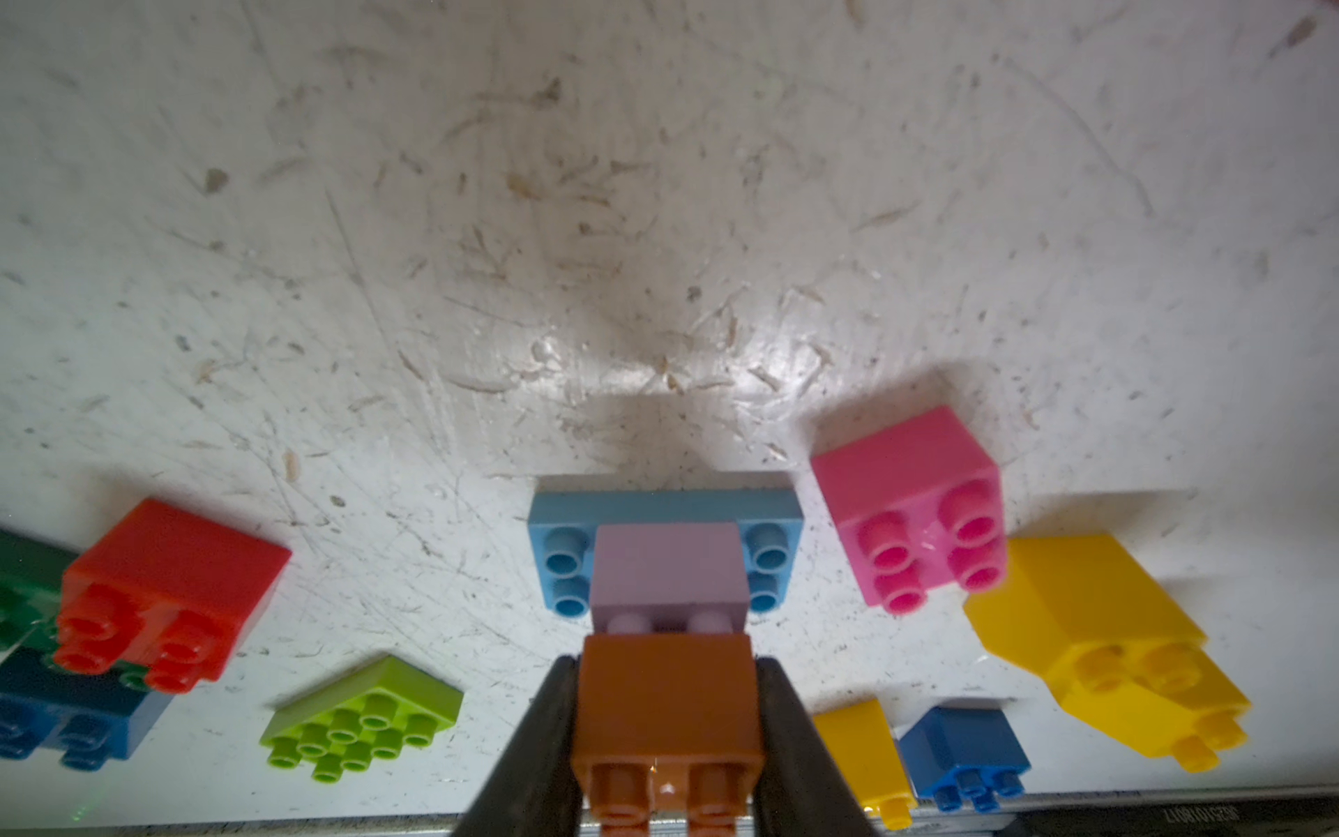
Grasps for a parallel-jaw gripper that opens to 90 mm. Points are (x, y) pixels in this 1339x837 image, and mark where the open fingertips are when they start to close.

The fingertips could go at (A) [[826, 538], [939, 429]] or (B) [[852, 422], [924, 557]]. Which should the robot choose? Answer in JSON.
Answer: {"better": "B", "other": "too_narrow"}

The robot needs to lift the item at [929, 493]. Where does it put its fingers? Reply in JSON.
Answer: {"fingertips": [[787, 537], [1027, 450]]}

